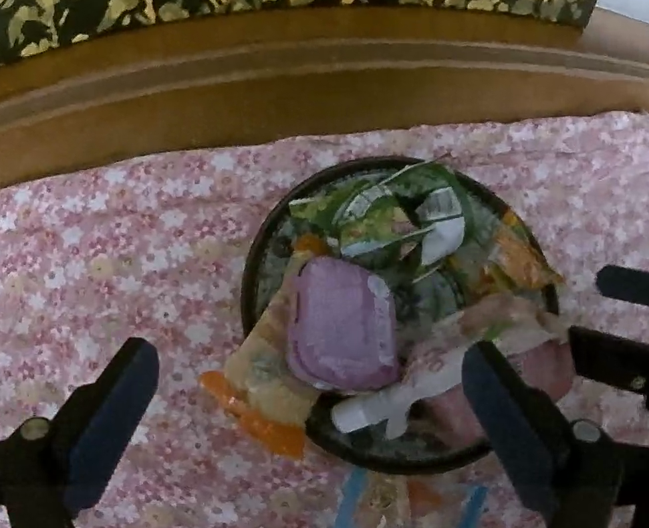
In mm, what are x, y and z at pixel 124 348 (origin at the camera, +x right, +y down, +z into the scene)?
(-52, 23, 97)

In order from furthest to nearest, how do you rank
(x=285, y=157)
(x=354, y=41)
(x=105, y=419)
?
(x=285, y=157) → (x=354, y=41) → (x=105, y=419)

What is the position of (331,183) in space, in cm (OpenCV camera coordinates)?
(0.4, -4.6, 22.9)

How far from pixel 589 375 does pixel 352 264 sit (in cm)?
11.3

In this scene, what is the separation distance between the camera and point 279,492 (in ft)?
0.556

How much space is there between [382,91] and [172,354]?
18.2 cm

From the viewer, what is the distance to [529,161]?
25.5 cm

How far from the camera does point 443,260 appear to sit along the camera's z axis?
0.217 metres

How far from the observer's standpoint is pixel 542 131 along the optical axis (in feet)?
0.852

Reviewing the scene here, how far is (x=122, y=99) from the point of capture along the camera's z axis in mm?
174

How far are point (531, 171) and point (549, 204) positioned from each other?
2.7 centimetres

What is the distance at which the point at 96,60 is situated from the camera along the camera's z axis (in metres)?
0.172

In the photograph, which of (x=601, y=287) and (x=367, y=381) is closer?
(x=367, y=381)

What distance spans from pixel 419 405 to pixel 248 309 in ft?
0.300

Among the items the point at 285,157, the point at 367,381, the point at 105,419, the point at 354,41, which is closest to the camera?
the point at 105,419

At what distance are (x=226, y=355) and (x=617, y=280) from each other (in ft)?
0.708

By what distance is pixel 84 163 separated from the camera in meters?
0.201

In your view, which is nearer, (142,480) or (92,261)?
(142,480)

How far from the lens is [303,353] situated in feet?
0.502

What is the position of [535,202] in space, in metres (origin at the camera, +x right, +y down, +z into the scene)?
(0.147, -0.040, 0.254)

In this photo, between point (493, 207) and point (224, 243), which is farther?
point (493, 207)

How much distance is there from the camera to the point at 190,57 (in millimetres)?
178

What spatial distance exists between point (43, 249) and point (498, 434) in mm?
234
